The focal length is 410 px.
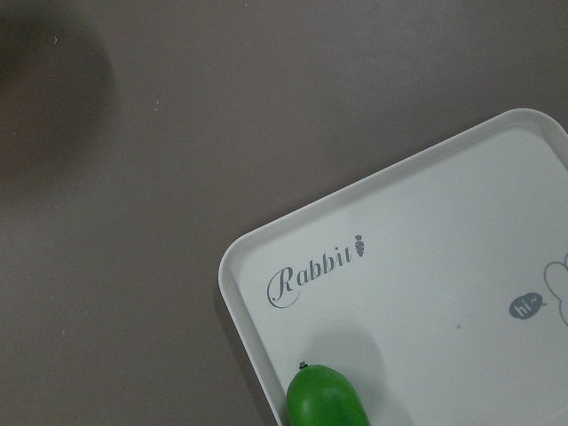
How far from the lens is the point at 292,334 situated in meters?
0.310

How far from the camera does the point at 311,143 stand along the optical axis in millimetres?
354

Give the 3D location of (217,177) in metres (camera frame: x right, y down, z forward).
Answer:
(-0.056, -0.032, 0.347)

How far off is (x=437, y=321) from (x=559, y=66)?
0.259m

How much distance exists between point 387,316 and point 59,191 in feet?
0.938

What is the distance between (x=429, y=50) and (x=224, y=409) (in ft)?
1.144

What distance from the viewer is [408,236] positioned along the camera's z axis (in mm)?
328

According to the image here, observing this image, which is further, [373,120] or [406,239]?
[373,120]

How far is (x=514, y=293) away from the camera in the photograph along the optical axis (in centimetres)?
31.5

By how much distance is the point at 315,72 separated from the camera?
372 millimetres

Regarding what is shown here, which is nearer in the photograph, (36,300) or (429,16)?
(36,300)

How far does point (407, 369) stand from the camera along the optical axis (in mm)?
302

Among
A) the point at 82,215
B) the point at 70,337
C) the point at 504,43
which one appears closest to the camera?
the point at 70,337

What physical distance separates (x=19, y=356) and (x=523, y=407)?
1.222 feet

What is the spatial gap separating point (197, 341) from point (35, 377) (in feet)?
0.403

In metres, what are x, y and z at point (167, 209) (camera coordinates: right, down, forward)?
(-0.096, -0.005, 0.340)

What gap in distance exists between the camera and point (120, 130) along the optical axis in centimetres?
36.0

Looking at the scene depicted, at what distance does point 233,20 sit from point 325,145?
0.153m

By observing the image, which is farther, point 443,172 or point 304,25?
point 304,25

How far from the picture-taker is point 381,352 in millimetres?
305

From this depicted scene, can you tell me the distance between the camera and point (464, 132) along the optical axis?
1.130 feet

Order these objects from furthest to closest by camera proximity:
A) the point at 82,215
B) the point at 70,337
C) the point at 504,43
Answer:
1. the point at 504,43
2. the point at 82,215
3. the point at 70,337

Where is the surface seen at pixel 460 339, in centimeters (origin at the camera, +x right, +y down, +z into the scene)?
(13.1, 9.2, 30.7)
